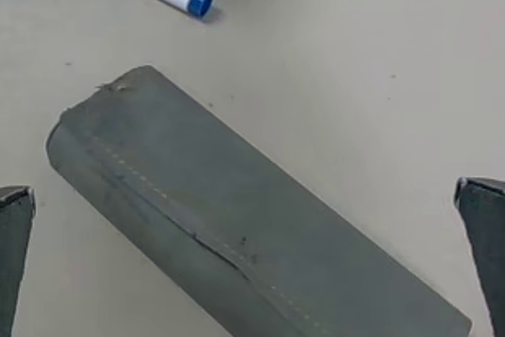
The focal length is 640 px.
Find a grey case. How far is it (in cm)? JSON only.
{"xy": [251, 259], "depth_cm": 21.1}
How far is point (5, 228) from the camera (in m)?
0.09
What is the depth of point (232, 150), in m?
0.23
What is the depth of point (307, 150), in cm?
26.9
